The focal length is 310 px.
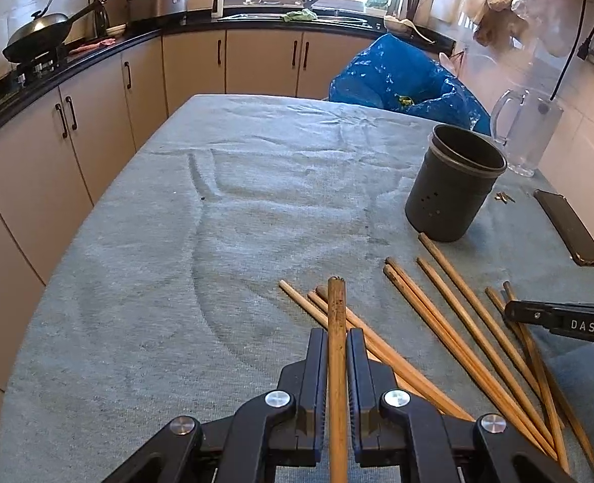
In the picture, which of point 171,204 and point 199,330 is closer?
point 199,330

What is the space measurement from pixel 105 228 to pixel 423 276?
0.318m

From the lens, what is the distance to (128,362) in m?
0.189

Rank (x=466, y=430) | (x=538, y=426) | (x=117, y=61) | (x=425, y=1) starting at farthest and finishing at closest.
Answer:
(x=425, y=1), (x=117, y=61), (x=538, y=426), (x=466, y=430)

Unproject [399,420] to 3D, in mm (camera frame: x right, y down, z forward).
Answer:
(24, 43, 63)

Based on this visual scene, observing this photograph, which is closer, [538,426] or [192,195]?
[538,426]

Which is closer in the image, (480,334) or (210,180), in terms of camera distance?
(480,334)

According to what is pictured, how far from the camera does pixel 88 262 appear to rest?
24.7cm

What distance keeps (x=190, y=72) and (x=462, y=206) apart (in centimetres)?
155.0

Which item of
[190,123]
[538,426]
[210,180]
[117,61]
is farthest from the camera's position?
[117,61]

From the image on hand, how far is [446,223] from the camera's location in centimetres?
28.1

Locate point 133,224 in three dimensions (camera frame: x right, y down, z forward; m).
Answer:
(-0.167, -0.018, 0.285)

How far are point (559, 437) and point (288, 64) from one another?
156.0 cm

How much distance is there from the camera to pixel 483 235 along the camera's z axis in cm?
31.1

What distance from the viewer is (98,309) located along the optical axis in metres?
0.216

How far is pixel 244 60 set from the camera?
1.304 meters

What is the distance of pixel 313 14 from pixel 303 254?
4.736ft

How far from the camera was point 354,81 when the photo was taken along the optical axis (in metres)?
0.702

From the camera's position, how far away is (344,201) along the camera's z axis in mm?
330

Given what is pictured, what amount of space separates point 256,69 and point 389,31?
2.198ft

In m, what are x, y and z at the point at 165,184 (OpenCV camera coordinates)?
(-0.153, -0.066, 0.333)

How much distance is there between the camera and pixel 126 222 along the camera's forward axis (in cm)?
28.6
